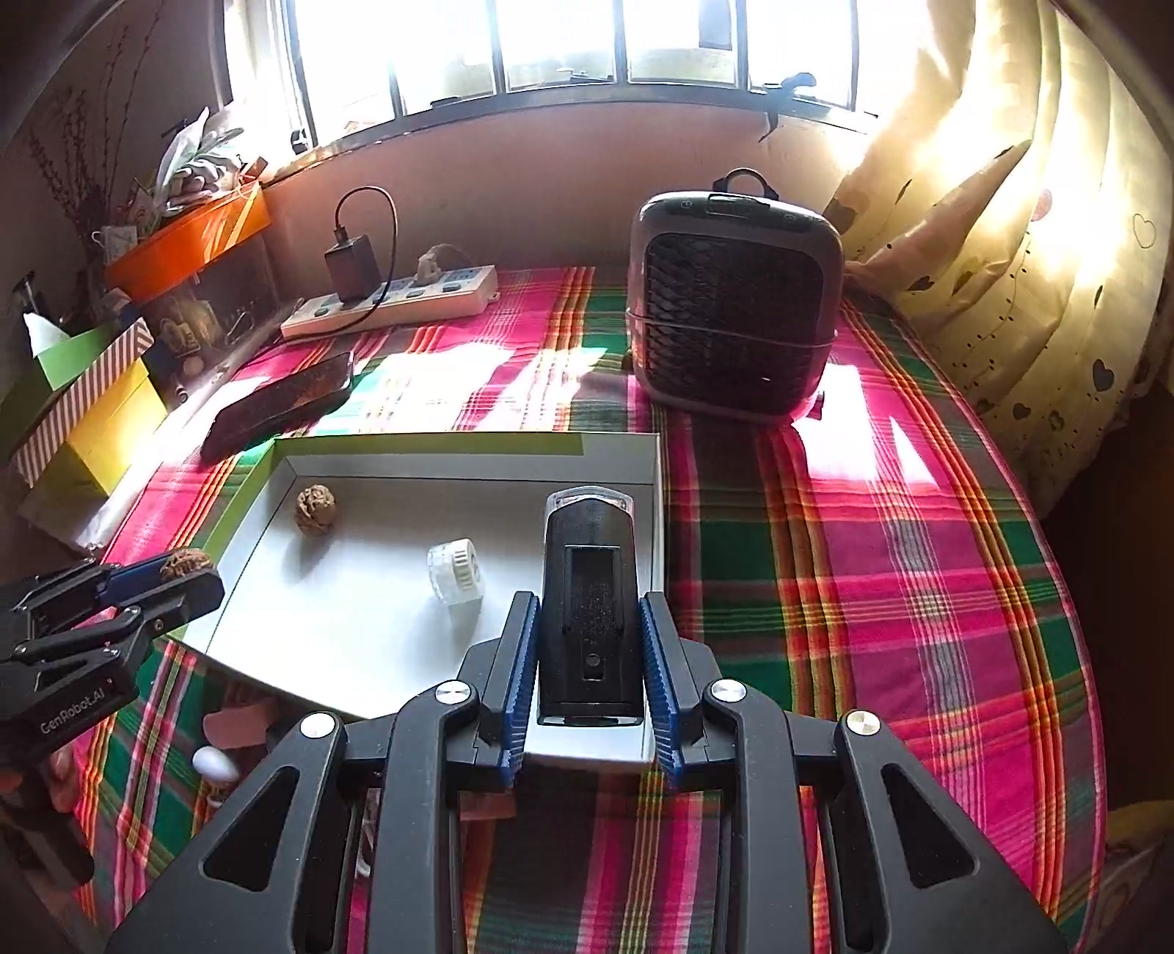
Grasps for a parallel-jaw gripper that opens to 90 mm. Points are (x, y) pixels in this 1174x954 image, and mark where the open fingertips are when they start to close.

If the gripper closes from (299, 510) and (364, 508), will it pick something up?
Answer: Yes

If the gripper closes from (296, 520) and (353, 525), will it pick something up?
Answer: Yes

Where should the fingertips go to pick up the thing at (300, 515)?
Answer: [[293, 548], [354, 498]]

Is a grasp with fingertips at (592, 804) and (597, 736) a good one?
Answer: Yes

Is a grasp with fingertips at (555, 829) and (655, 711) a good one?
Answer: Yes

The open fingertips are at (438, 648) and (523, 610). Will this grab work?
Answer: No

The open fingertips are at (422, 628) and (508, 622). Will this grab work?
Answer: No

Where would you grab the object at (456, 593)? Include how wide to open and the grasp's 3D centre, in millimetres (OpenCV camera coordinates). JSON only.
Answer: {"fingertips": [[420, 608], [506, 561]], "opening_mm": 46, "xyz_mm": [-55, 42, 199]}

